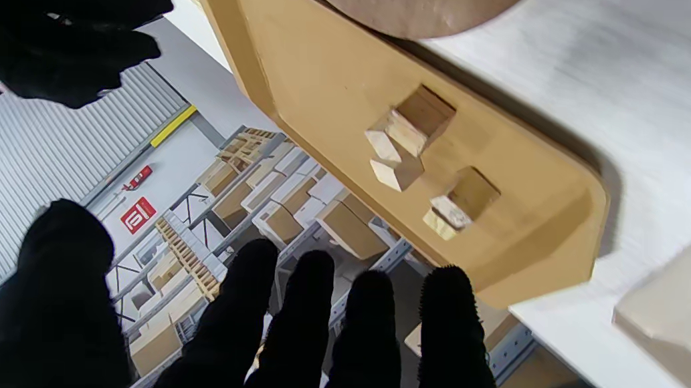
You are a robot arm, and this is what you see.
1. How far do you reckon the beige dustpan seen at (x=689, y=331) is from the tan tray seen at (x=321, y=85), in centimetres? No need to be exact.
Around 32 centimetres.
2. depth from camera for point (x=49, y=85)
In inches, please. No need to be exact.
Around 6 inches.
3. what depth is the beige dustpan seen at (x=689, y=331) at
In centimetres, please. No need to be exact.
Around 25 centimetres.
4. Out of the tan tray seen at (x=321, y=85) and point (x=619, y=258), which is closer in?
Point (x=619, y=258).
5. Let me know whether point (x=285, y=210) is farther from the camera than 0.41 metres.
Yes.
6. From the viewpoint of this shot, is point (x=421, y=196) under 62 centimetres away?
Yes.
